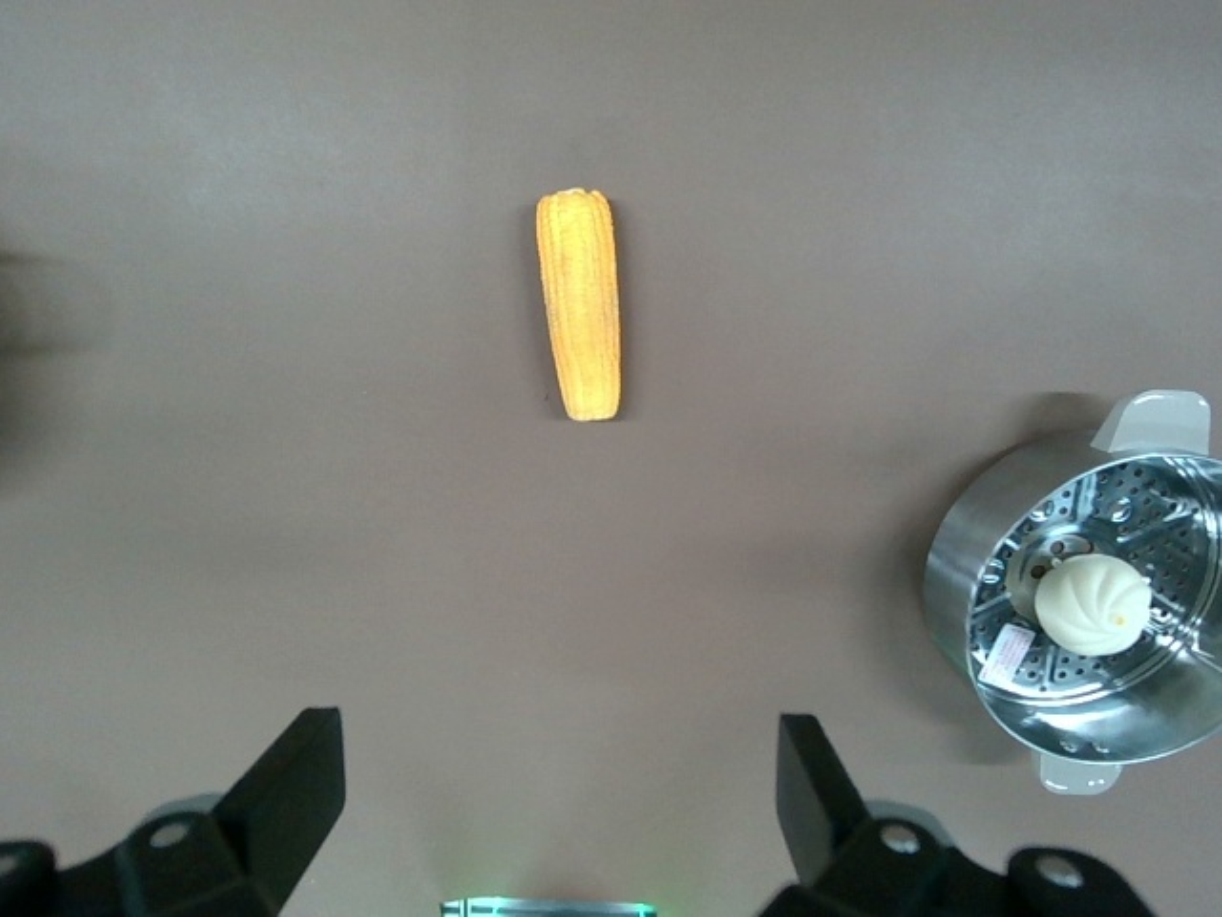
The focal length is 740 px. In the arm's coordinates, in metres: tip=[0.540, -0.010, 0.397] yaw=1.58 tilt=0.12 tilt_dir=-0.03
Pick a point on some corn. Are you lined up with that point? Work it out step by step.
Corn: pixel (575, 237)
Where the gripper would land: (598, 418)
Gap right in the picture ≈ -0.011 m
Gap up in the picture ≈ 0.127 m
Picture right, in the arm's axes = (cos(yaw), sin(yaw)) = (cos(1.58), sin(1.58)) = (-0.009, 1.000)
Picture up, in the arm's axes = (-sin(yaw), cos(yaw)) = (-1.000, -0.009)
Move = gap right × picture right + gap up × picture up = -0.011 × (-0.009, 1.000) + 0.127 × (-1.000, -0.009) = (-0.127, -0.012) m
Goal = tip + move = (0.540, -0.010) + (-0.127, -0.012) = (0.413, -0.022) m
Distance to move = √((-0.127)² + (-0.012)²) = 0.128 m
Lined up (within 0.02 m)? 0.128 ≥ 0.02, so no
